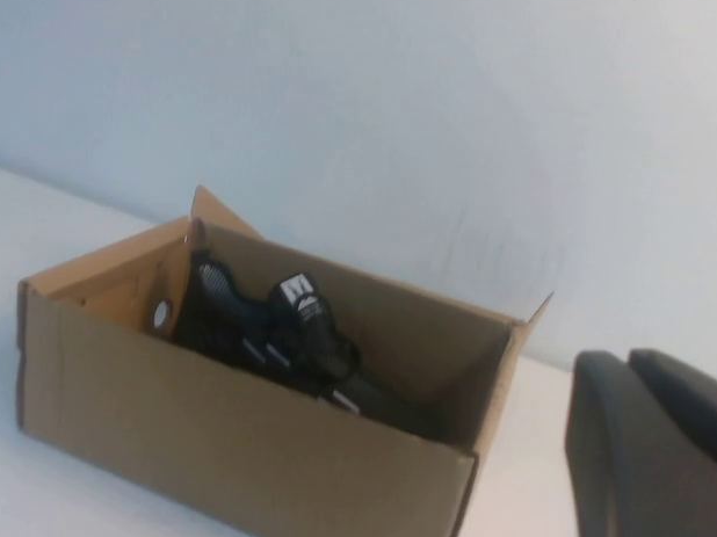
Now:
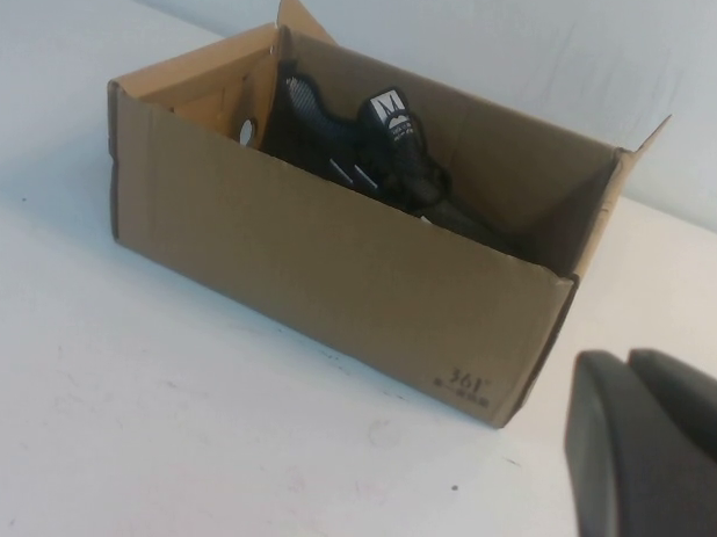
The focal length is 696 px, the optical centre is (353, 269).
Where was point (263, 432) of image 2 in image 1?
out of view
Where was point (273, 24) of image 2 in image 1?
[187, 217]
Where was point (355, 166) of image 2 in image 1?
[267, 344]
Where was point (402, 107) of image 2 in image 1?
[310, 289]
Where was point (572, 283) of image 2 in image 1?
[473, 460]
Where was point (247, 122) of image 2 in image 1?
[162, 303]
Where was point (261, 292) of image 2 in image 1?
[171, 483]
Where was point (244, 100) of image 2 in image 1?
[158, 286]
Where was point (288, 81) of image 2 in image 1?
[201, 268]
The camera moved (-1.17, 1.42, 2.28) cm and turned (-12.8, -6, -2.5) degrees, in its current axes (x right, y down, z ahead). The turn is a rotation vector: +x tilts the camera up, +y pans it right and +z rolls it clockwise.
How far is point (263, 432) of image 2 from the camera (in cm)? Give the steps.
Match in image 1: out of view, so can't triangulate
Estimated depth ≈ 41.3 cm
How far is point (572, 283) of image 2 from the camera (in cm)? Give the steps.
Match in image 1: (473, 460)
Lens distortion: small
With the camera's turn undone = (473, 460) rotated by (12.8, 6, 2.5) degrees = (539, 309)
Disparity in x = 539 − 572 = -33 px
Pixels from centre = 539 − 353 = 186 px
Depth = (focal length × move right − pixels from centre × move ahead) / disparity = (696 × (-1.17) − 186 × 2.28) / (-33) = (-814.32 − 424.08) / (-33) = -1238.4 / (-33) = 37.5 cm
